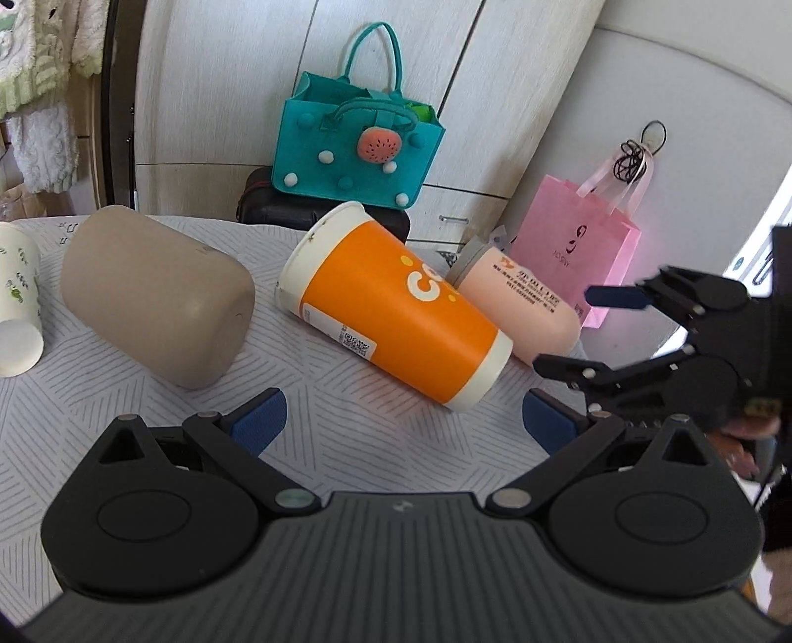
The way the teal bag @ <347, 141> must go, vertically in the frame, to land at the orange paper cup is down.
the orange paper cup is the destination; in depth from the camera, the teal bag @ <347, 141> goes closer
For the striped grey cloth @ <361, 432> versus the orange paper cup in the camera frame, the vertical direction is down.
Against the striped grey cloth @ <361, 432>, in depth from the camera, the teal bag @ <347, 141> is farther.
